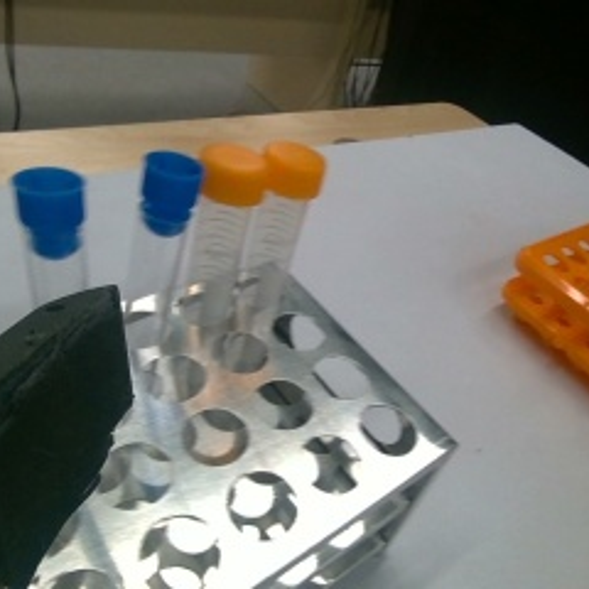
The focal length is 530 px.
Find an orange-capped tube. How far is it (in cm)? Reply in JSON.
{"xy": [234, 165], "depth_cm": 15.0}
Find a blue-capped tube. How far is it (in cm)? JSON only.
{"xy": [45, 187], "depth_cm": 12.5}
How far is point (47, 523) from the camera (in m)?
0.067
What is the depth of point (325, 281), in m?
0.334
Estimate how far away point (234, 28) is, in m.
1.631
